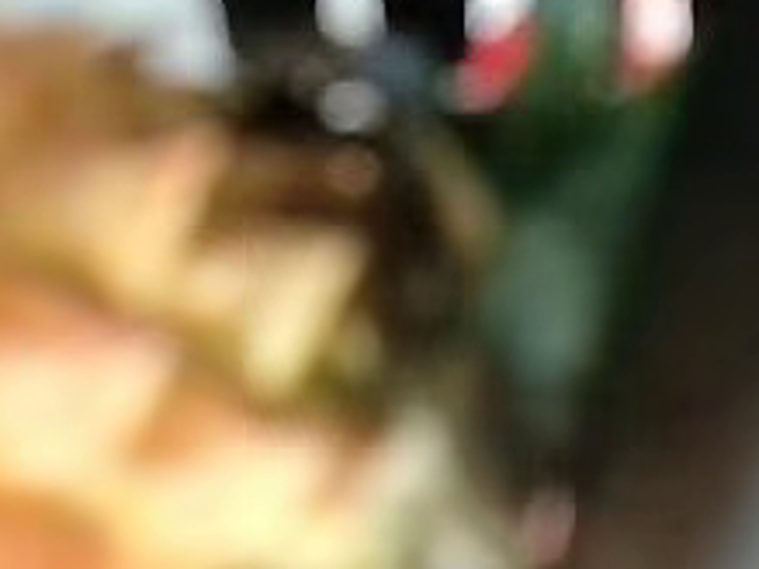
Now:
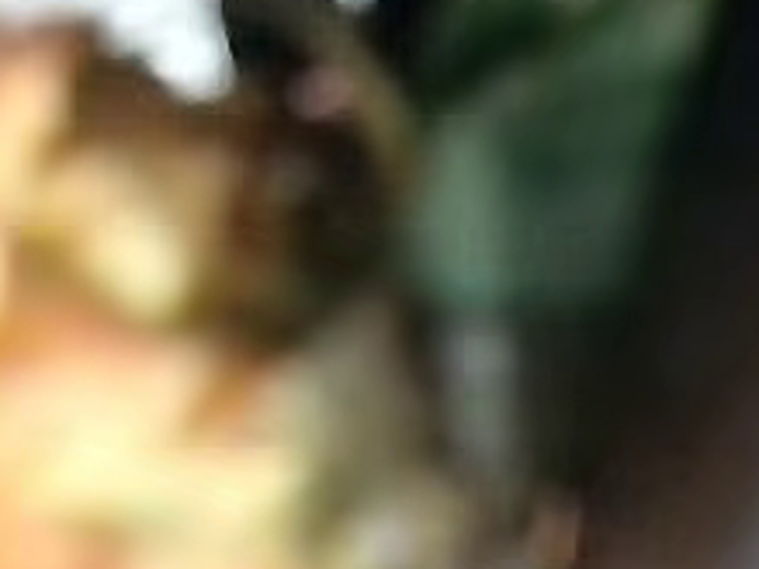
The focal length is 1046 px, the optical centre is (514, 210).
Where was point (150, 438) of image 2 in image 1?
[286, 513]
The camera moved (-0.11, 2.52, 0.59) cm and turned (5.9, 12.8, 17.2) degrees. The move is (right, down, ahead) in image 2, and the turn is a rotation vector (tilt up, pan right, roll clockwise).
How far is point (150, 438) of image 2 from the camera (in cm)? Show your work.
Same point in image 1: (286, 513)
Lens distortion: small
Corrected for the turn = (286, 513) rotated by (-5.9, -12.8, -17.2) degrees = (145, 756)
Parallax in y = 756 - 438 = 318 px
Pixels from centre = 756 - 210 = 546 px
Depth = (focal length × move down - pixels from centre × move ahead) / parallax = (1046 × 2.52 - 546 × 0.59) / 318 = (2635.92 - 322.14) / 318 = 2313.78 / 318 = 7.3 cm
